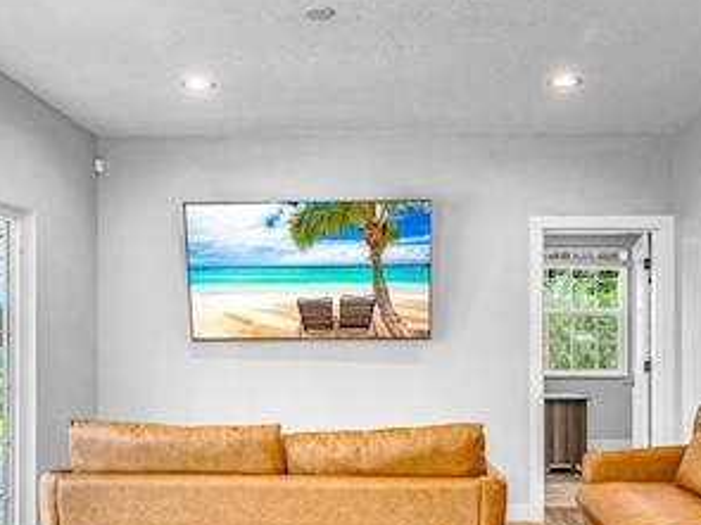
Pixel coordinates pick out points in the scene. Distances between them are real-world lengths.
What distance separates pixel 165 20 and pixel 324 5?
0.74 metres

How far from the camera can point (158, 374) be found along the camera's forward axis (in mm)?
5529

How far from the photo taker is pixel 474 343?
5434 mm

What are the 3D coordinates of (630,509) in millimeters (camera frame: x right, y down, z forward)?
(1316, 1160, 3468)

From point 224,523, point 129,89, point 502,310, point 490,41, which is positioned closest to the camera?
point 224,523

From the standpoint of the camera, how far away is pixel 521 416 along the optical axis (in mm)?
5333

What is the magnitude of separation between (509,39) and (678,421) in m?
2.91

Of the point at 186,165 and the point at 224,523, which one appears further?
the point at 186,165

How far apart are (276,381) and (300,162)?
5.15ft

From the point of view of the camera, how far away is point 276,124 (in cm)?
532

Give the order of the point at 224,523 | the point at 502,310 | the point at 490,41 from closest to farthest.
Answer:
1. the point at 224,523
2. the point at 490,41
3. the point at 502,310

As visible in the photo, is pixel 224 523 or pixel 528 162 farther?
pixel 528 162

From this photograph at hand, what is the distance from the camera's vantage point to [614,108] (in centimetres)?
491

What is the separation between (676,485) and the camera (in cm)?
396

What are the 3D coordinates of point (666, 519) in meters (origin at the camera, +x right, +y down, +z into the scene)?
(1.39, 1.13, 3.25)

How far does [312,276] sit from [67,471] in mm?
2525

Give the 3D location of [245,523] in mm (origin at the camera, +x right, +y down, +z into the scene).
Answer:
(-429, 1082, 3099)

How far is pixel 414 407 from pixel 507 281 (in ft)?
3.65

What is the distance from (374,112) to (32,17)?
2120mm

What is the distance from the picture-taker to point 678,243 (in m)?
5.32

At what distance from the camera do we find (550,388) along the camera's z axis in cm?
750

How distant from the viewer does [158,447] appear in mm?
3208

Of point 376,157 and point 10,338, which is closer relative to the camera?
point 10,338
